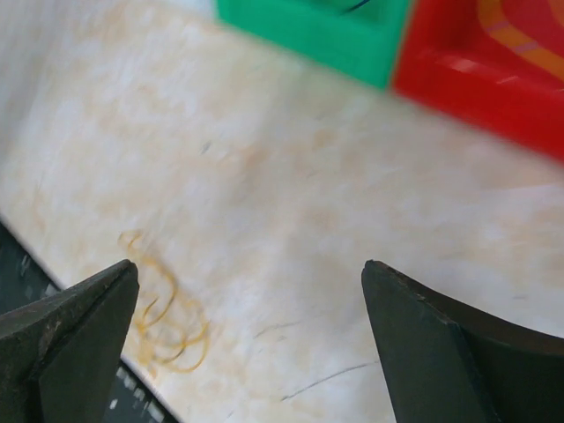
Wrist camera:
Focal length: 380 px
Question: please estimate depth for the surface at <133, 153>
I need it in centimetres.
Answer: 29.6 cm

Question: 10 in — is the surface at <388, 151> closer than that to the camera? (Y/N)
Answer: Y

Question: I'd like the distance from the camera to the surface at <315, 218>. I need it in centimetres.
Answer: 23.2 cm

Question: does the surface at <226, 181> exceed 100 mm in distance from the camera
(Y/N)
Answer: Y

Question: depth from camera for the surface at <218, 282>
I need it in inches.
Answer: 9.9 in

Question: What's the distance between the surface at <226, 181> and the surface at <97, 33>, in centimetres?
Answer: 20.0 cm

